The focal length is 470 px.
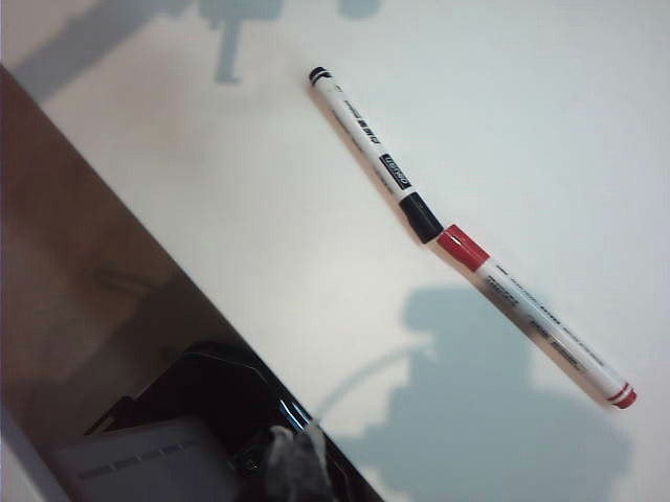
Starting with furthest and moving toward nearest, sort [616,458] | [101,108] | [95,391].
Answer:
[95,391] → [101,108] → [616,458]

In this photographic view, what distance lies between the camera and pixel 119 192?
14.00 inches

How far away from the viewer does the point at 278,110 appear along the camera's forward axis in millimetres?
348

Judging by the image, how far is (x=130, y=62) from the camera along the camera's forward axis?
37.1cm

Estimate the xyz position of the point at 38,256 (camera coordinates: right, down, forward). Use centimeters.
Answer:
(-80.9, 1.9, 127.8)

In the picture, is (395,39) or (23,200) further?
(23,200)

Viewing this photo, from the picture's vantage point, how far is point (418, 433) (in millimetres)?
299

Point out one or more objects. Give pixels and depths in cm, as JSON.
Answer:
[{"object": "black marker", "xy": [376, 158], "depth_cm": 32.4}, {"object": "red marker", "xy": [537, 317], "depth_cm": 28.7}]

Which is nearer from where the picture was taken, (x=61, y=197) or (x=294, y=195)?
(x=294, y=195)

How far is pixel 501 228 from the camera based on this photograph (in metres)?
0.311

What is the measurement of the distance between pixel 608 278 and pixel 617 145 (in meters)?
0.087

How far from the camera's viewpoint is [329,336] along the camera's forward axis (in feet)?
1.038

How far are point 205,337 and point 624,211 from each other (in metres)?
1.007

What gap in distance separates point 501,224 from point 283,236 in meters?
0.147

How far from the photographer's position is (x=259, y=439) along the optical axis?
0.958 metres

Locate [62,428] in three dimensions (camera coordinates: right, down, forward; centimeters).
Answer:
(-69.2, 44.4, 118.6)

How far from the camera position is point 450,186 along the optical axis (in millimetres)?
321

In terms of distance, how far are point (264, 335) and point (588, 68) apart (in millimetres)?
282
